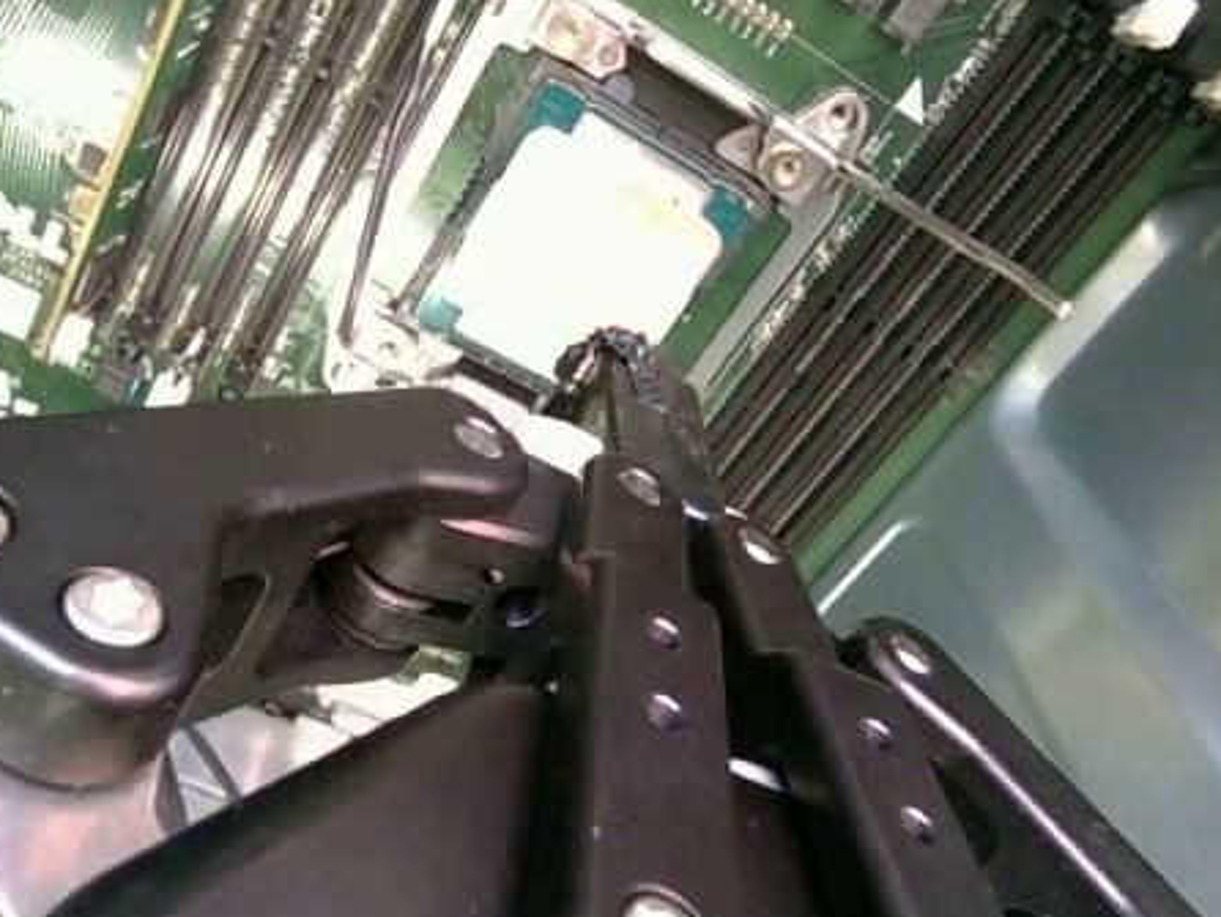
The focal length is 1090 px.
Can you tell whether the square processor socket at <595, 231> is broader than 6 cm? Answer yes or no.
no
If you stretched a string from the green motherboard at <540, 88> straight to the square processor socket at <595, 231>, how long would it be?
2.7 cm
